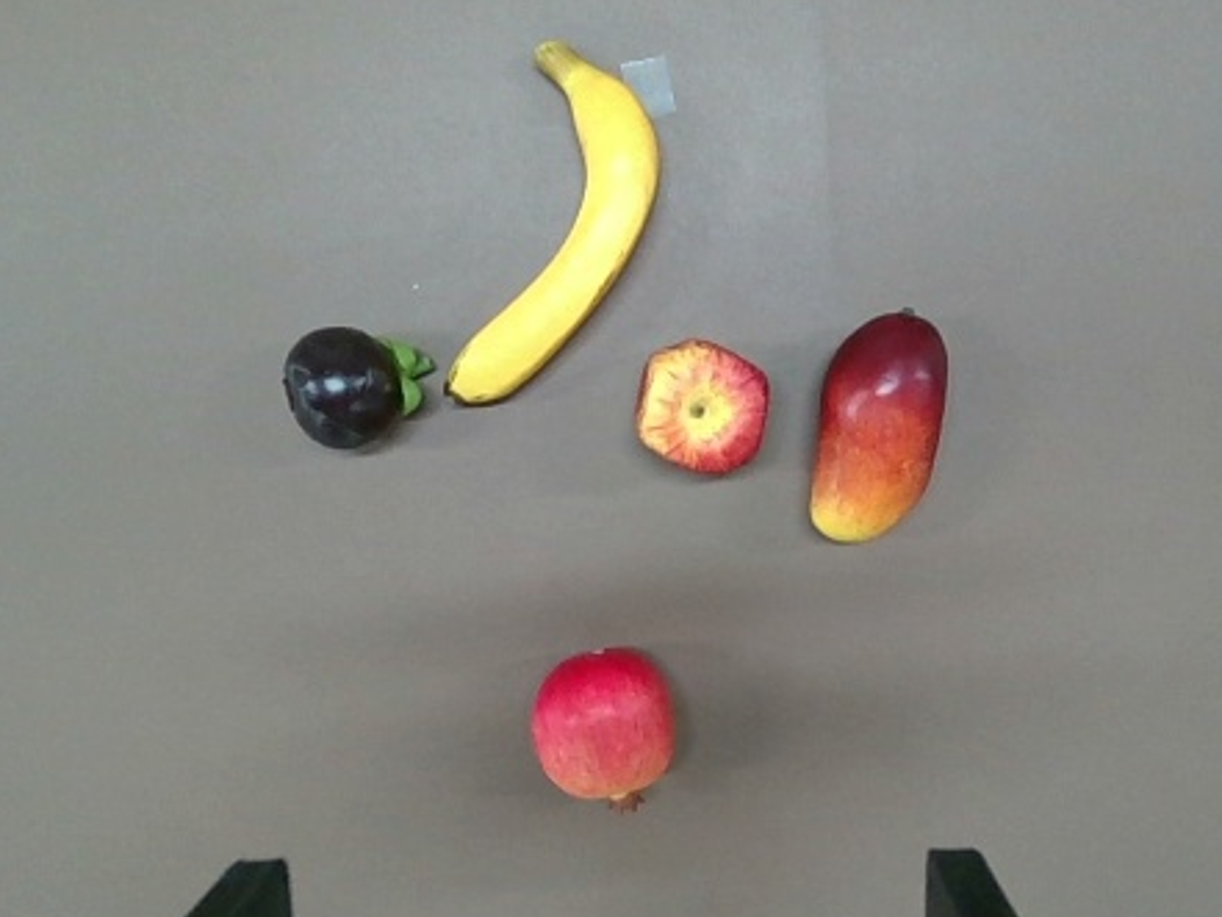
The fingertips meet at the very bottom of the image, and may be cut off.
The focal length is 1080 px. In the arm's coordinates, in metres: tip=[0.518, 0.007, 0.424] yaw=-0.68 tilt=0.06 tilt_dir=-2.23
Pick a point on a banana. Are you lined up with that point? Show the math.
Banana: at (519, 342)
Where the gripper would land: (665, 471)
Error right in the picture ≈ -0.072 m
Error up in the picture ≈ 0.073 m
Picture right, in the arm's axes = (cos(yaw), sin(yaw)) = (cos(-0.68), sin(-0.68)) = (0.778, -0.629)
Picture up, in the arm's axes = (-sin(yaw), cos(yaw)) = (0.629, 0.778)
Move = error right × picture right + error up × picture up = -0.072 × (0.778, -0.629) + 0.073 × (0.629, 0.778) = (-0.010, 0.102) m
Goal = tip + move = (0.518, 0.007) + (-0.010, 0.102) = (0.508, 0.109) m
Distance to move = √((-0.010)² + 0.102²) = 0.102 m
Lined up (within 0.02 m)? 0.102 ≥ 0.02, so no
